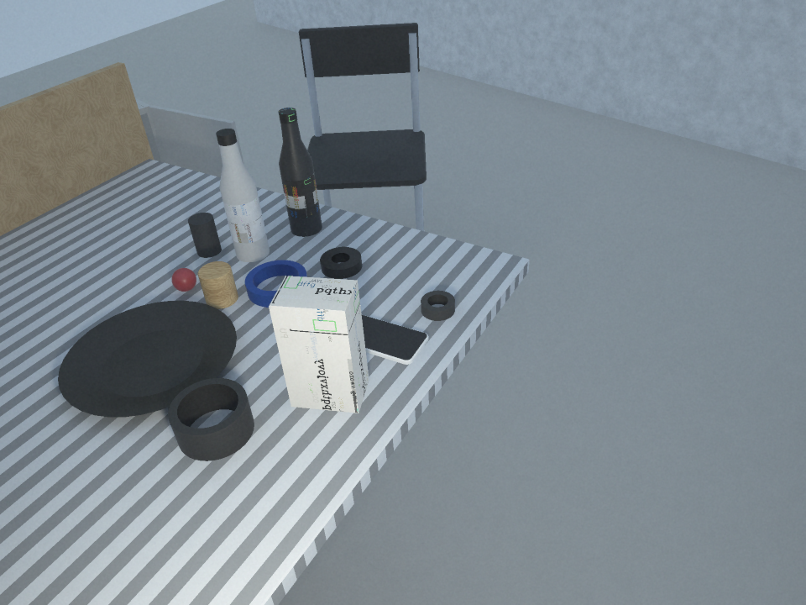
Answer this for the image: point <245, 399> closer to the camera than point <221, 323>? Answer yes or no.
yes
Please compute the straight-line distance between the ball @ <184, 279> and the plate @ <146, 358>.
165 mm
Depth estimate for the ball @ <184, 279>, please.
1084 mm
